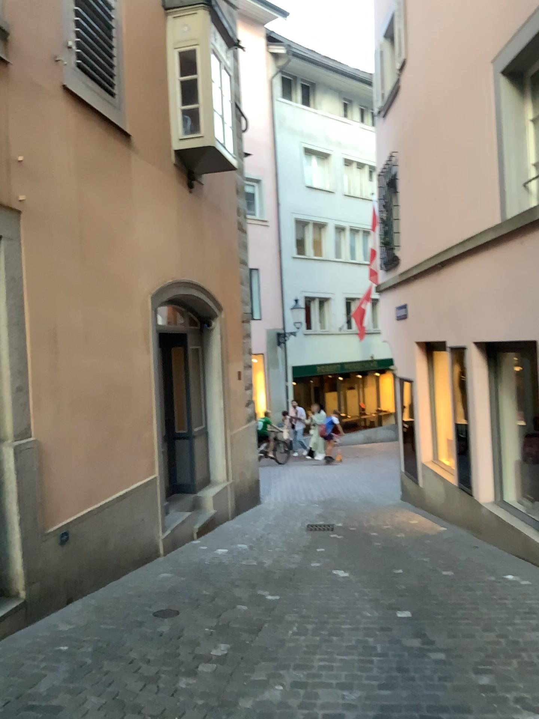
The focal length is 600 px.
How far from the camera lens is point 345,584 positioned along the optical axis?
15.9 feet

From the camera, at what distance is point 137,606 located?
170 inches

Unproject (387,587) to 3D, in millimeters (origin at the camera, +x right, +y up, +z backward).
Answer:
(937, -1851, -4738)

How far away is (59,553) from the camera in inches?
172

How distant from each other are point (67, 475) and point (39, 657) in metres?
1.41

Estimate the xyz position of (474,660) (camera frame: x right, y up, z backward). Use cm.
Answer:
(113, -168, -329)

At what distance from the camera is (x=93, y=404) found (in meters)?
4.98

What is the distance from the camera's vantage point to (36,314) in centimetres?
428

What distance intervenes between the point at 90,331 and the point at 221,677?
290 centimetres

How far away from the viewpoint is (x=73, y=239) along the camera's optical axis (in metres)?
4.79

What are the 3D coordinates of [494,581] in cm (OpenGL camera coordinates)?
(181, -184, -482)

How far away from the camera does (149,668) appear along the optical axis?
3281 mm

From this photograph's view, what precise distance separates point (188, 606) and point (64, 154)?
11.7ft

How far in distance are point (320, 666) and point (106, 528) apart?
2348 millimetres

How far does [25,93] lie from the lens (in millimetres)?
4219

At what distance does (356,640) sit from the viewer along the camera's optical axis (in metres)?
3.65
